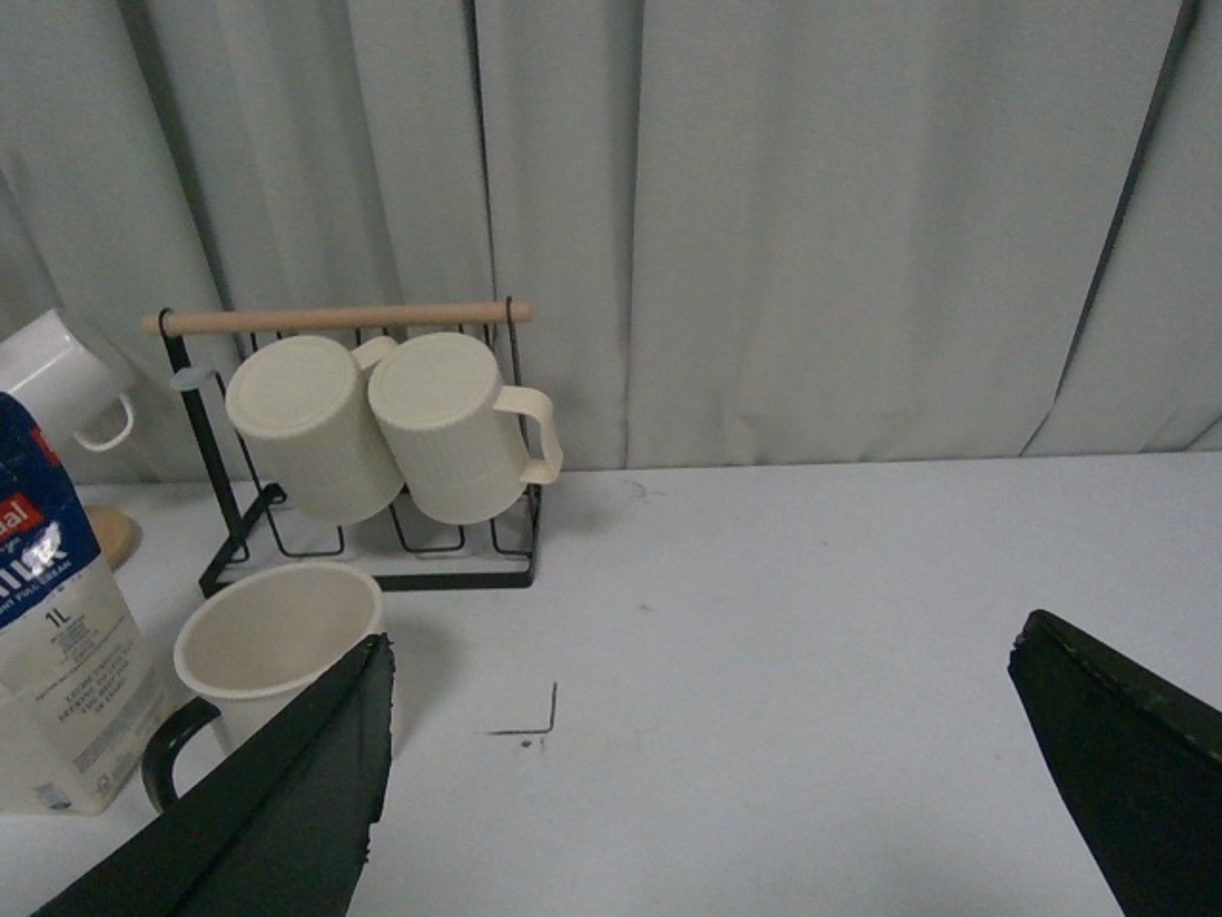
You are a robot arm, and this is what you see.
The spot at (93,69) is 31 cm above the table.
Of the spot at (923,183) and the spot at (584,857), the spot at (584,857) is lower.
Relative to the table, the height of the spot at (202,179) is 25 cm.
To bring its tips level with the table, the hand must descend 26 cm.
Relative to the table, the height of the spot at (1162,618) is 0 cm.
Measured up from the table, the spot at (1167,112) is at 27 cm.
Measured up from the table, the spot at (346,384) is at 16 cm.
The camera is 33 cm above the table.
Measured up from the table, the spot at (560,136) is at 27 cm.
